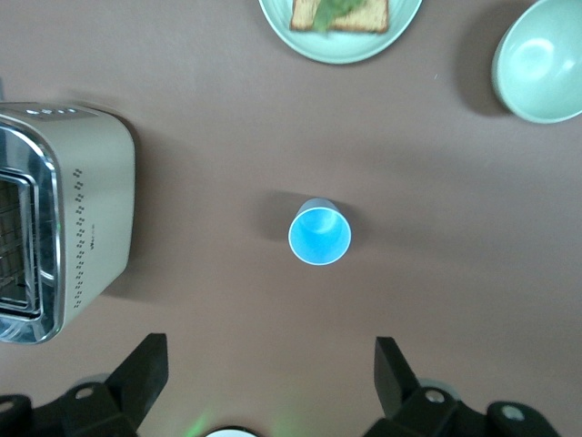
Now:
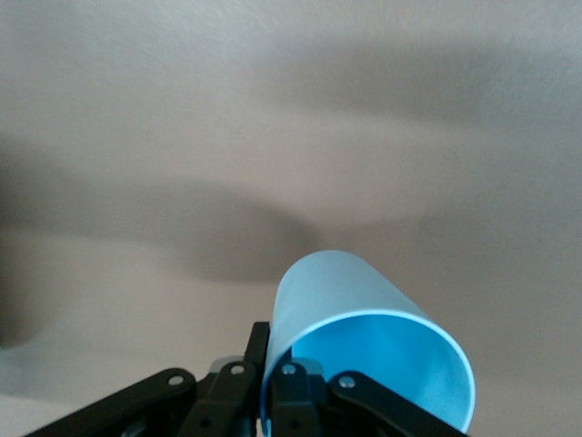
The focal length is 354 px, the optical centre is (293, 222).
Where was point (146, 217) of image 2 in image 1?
[230, 182]
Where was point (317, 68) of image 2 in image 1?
[316, 120]
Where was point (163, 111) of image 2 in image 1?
[248, 132]
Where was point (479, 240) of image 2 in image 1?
[385, 201]
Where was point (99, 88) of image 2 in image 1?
[222, 121]
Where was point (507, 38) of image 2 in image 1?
[389, 115]
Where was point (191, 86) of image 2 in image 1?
[263, 123]
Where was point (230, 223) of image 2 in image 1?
[270, 187]
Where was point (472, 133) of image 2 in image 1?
[379, 151]
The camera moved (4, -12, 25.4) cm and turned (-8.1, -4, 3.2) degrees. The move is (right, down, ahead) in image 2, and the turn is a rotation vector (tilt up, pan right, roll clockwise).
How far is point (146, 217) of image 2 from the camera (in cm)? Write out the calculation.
In image 1: (230, 182)
Lens distortion: small
Corrected for the turn = (230, 182) rotated by (8.1, 4, -3.2) degrees = (250, 134)
Disparity in x = 250 - 146 = 104 px
Pixels from centre = 250 - 293 = -43 px
Depth = (focal length * move right - pixels from centre * move ahead) / disparity = (354 * 4 - (-43) * 25.4) / 104 = (1416 - (-1092.2)) / 104 = 2508.2 / 104 = 24.1 cm
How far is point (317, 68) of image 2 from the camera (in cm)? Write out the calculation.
In image 1: (316, 120)
Lens distortion: small
Corrected for the turn = (316, 120) rotated by (8.1, 4, -3.2) degrees = (335, 60)
Disparity in x = 335 - 317 = 18 px
Pixels from centre = 335 - 293 = 42 px
Depth = (focal length * move right - pixels from centre * move ahead) / disparity = (354 * 4 - 42 * 25.4) / 18 = (1416 - 1066.8) / 18 = 349.2 / 18 = 19.4 cm
